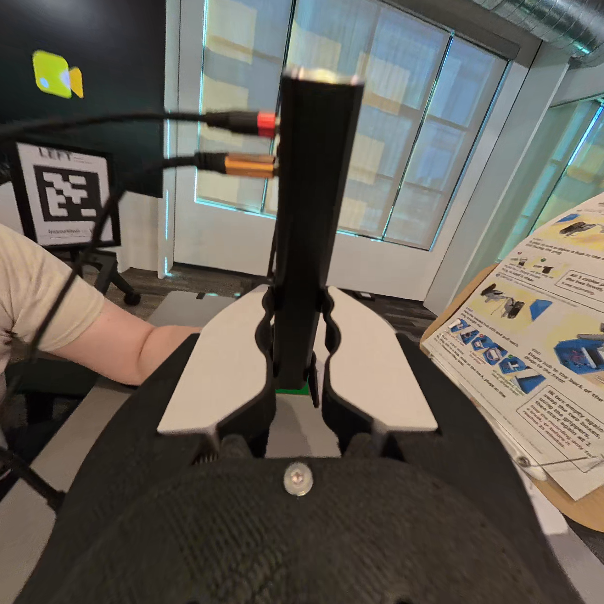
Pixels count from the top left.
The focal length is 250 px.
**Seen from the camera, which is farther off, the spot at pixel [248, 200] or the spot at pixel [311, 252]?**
The spot at pixel [248, 200].

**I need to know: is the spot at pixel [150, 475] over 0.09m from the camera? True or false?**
False.

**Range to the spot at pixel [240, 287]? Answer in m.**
2.74m.

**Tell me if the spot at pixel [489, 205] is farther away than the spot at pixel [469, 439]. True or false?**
True.

